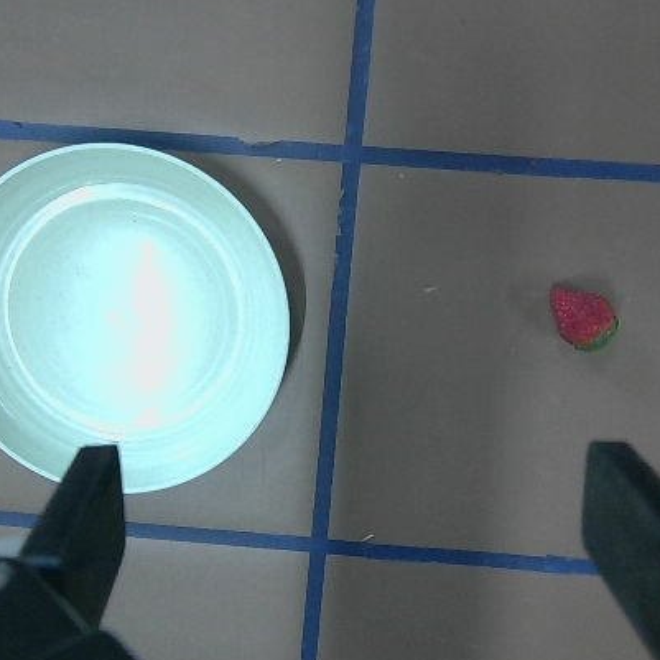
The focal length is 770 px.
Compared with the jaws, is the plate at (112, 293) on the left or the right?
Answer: left
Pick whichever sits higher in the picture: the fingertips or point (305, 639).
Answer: the fingertips
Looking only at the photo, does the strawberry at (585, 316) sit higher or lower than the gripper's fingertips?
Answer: higher
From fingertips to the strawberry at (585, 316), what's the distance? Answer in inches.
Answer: 11
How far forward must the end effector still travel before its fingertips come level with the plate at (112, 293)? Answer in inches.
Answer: 11
